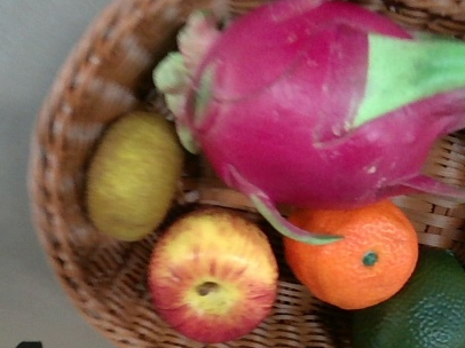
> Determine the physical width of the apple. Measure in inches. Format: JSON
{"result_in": 2.6}
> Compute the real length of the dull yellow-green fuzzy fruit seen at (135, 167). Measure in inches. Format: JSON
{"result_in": 2.5}
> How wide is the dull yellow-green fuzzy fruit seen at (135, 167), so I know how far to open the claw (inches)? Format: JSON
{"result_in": 1.7}
